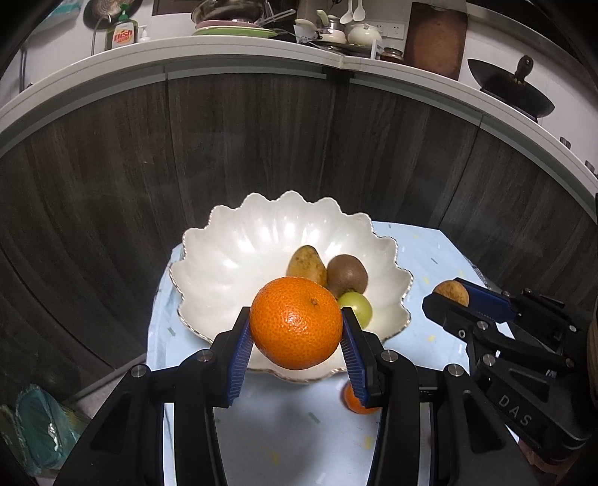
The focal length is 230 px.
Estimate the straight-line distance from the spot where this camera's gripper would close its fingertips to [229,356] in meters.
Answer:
0.057

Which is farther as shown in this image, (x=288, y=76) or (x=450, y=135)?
(x=288, y=76)

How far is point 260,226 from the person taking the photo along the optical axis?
34.9cm

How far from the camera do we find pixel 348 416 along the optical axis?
195mm

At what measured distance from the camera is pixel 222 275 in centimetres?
29.5

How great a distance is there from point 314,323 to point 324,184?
67.0 cm

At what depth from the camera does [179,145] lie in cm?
33.9

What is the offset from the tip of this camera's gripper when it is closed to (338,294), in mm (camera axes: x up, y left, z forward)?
(-14, -51, 143)

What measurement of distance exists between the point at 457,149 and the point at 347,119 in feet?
0.989

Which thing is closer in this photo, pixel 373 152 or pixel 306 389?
pixel 306 389

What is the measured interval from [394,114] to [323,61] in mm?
214

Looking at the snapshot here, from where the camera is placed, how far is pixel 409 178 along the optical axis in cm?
49.2

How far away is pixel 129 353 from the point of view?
490 mm

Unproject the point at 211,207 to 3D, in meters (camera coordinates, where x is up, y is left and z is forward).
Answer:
(0.104, 0.186, 0.477)

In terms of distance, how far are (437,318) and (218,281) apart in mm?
253

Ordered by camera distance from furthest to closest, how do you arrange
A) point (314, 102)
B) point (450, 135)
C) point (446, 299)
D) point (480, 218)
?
point (314, 102)
point (480, 218)
point (450, 135)
point (446, 299)

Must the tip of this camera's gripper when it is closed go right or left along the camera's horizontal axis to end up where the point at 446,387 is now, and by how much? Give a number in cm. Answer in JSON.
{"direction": "right", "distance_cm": 5.2}

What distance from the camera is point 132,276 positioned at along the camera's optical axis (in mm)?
404

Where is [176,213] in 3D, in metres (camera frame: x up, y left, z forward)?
(0.083, 0.243, 0.417)

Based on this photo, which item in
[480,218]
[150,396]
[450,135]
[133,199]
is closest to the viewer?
[150,396]

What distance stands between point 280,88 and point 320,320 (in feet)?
1.640

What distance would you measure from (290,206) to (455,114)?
0.410m

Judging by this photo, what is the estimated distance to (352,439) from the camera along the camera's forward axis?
0.175m

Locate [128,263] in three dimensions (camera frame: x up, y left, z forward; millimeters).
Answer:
(-18, 346, 384)

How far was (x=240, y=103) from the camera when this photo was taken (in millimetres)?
370

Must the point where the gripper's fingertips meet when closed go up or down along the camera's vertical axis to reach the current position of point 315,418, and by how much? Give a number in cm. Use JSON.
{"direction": "down", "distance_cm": 13.4}
